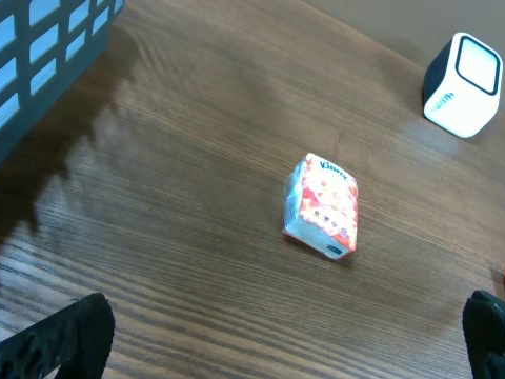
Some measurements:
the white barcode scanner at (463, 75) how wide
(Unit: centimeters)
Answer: My estimate is 11.6 centimeters.
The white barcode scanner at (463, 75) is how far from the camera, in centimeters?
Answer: Around 45.0 centimeters.
